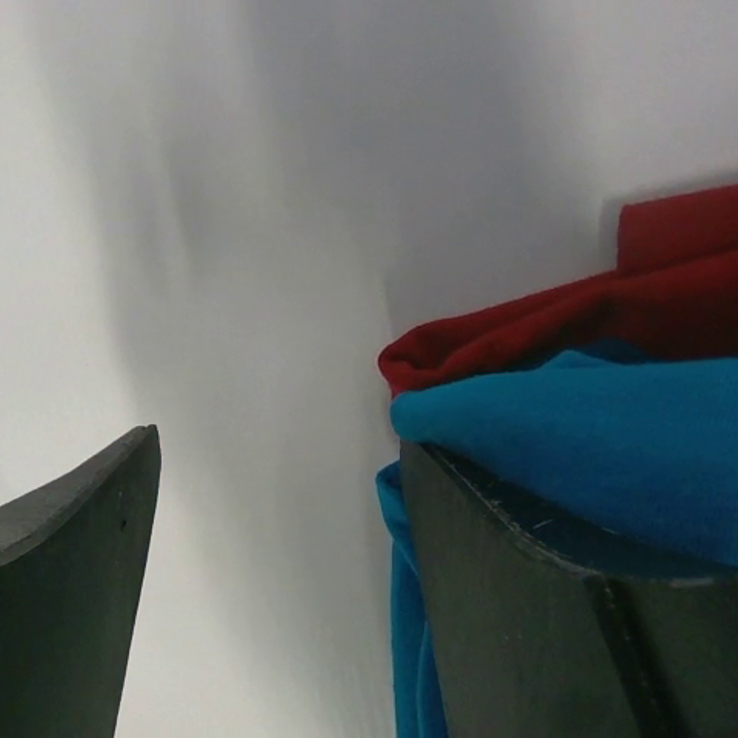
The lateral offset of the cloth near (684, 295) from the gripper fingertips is 74 mm right.
